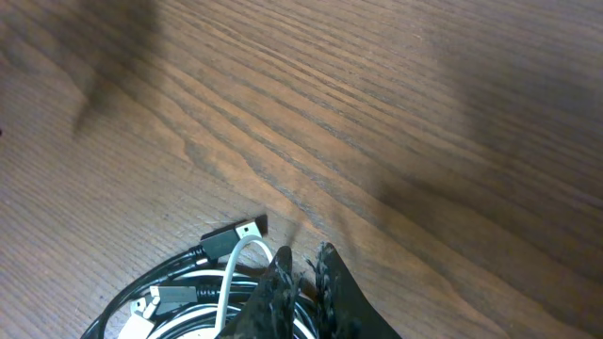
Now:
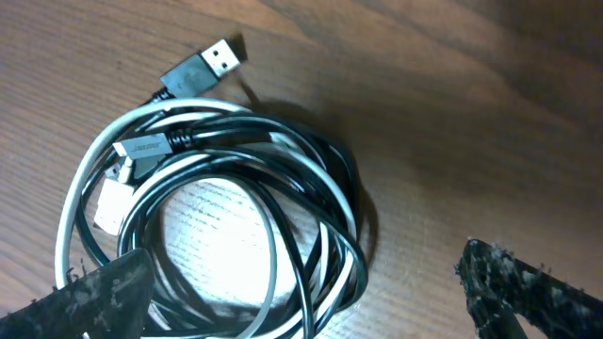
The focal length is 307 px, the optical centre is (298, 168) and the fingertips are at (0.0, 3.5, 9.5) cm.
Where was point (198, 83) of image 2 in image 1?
[228, 248]
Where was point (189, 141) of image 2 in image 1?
[213, 295]
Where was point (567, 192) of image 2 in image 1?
out of view
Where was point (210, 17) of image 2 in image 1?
[246, 198]
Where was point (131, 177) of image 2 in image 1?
[153, 314]
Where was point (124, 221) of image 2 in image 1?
out of view
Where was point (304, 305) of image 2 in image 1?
out of view
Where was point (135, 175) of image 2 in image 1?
[157, 312]
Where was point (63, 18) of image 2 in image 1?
[132, 173]
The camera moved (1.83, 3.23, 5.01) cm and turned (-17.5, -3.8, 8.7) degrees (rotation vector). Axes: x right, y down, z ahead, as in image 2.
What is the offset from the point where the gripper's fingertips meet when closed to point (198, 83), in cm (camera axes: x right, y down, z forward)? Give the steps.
Match in image 1: (228, 248)
Lens distortion: small
Corrected for the turn = (228, 248) rotated by (17.5, 3.8, -8.7) degrees = (257, 160)
Parallax in y = 160 - 83 = 77 px
Pixels from centre = 160 - 168 = -8 px
Depth = (focal length · move down - pixels from centre · move ahead) / parallax = (307 · 3.23 - (-8) · 5.01) / 77 = (991.61 - (-40.08)) / 77 = 1031.69 / 77 = 13.4 cm
Right of the camera = (x - centre x) · depth / focal length = (198 - 298) · 13.4 / 307 = -4.4 cm
Down from the camera = (y - centre y) · depth / focal length = (83 - 168) · 13.4 / 307 = -3.7 cm
Offset = (right, down, depth) - fingertips = (-4.4, -3.7, 13.4) - (0.0, 3.5, 9.5) = (-4.4, -7.2, 3.9) cm
Between the fingers? no
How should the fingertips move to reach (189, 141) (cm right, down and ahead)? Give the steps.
Match in image 1: (213, 295)
Lens distortion: small
Corrected for the turn = (213, 295) rotated by (17.5, 3.8, -8.7) degrees = (252, 203)
Parallax in x = 252 - 189 = 63 px
Pixels from centre = 252 - 298 = -46 px
Depth = (focal length · move right - pixels from centre · move ahead) / parallax = (307 · 1.83 - (-46) · 5.01) / 63 = (561.81 - (-230.46)) / 63 = 792.27 / 63 = 12.6 cm
Right of the camera = (x - centre x) · depth / focal length = (189 - 298) · 12.6 / 307 = -4.5 cm
Down from the camera = (y - centre y) · depth / focal length = (141 - 168) · 12.6 / 307 = -1.1 cm
Offset = (right, down, depth) - fingertips = (-4.5, -1.1, 12.6) - (0.0, 3.5, 9.5) = (-4.5, -4.6, 3.1) cm
Between the fingers? no
